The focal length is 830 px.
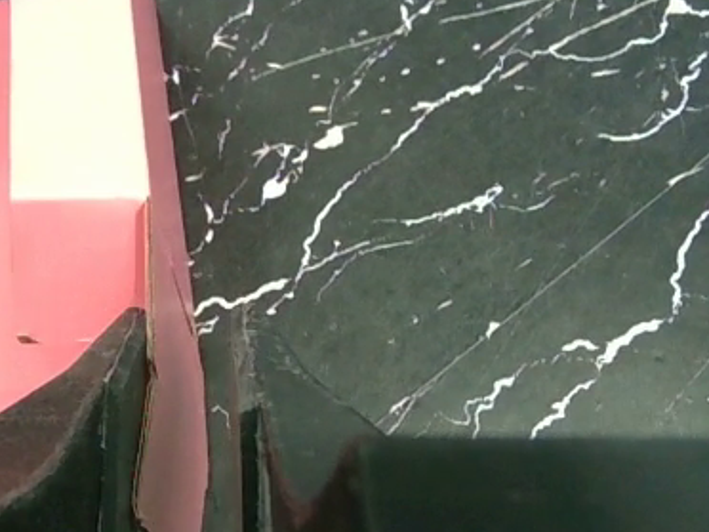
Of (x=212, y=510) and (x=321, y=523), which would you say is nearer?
(x=321, y=523)

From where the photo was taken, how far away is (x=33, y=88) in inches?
5.70

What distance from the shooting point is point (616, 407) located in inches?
7.86

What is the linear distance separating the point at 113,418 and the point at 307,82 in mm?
158

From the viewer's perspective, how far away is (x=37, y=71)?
0.480 ft

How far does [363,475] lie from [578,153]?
20.1 cm

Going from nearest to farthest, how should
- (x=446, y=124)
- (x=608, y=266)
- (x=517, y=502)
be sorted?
(x=517, y=502), (x=608, y=266), (x=446, y=124)

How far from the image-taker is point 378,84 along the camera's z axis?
0.241m

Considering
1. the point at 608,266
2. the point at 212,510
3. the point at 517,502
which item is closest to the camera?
the point at 517,502

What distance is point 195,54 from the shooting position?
0.251 metres

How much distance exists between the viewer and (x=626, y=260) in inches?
8.45

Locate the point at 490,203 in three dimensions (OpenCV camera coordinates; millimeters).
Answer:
(35, -17, 223)

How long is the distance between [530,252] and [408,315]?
0.035 metres

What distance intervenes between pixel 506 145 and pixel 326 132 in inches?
1.93

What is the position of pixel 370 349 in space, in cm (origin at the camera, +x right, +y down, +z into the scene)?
(0.3, 2.0, 20.8)

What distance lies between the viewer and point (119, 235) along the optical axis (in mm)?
139

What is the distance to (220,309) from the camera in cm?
21.4

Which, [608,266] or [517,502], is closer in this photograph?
[517,502]

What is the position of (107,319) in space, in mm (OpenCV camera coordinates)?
(-43, 9, 140)

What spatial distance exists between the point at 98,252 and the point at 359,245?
0.093 meters

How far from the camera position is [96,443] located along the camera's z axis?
0.308ft
